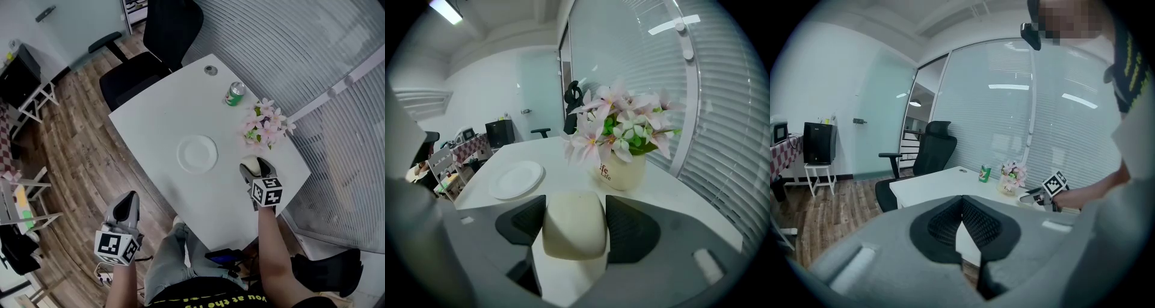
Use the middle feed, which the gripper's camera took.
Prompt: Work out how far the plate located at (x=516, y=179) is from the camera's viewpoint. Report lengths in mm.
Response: About 211 mm.

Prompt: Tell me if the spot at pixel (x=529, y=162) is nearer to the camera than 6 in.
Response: no

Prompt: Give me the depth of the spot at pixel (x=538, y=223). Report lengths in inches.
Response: Somewhere near 2.7 in.

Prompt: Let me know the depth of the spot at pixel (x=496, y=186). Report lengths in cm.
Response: Depth: 18.3 cm.

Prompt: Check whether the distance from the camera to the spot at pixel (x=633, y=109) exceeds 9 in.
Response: no

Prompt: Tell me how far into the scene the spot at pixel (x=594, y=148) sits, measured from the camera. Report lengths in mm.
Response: Maybe 112 mm.

